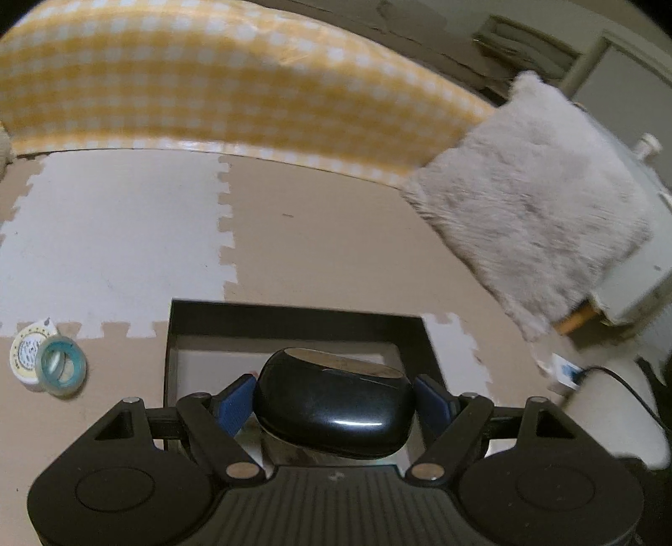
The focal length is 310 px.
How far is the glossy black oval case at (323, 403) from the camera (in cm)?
13.2
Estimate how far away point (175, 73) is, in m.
0.27
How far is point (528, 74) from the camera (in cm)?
38.0
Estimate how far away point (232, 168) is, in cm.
39.4
